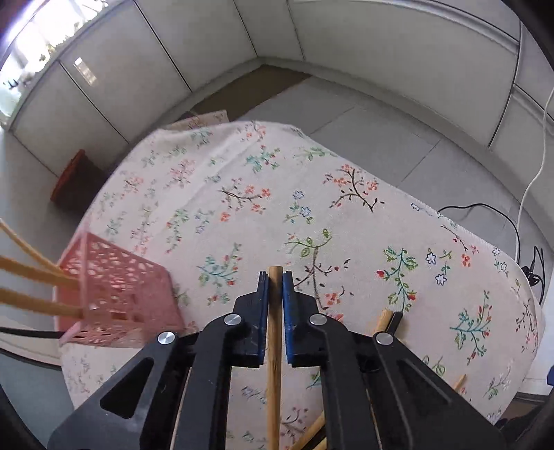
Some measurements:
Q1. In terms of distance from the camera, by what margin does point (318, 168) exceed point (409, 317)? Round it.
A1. Roughly 8 centimetres.

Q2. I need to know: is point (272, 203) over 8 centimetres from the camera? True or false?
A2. True.

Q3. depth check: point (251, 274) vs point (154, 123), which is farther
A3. Point (154, 123).

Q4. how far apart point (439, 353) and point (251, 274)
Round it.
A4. Roughly 16 centimetres.

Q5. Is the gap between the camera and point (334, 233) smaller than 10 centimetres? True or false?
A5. False.

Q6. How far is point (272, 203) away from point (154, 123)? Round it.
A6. Roughly 101 centimetres.

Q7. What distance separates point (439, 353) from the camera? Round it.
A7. Roughly 10 centimetres.

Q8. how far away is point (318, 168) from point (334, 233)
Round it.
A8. Roughly 7 centimetres.

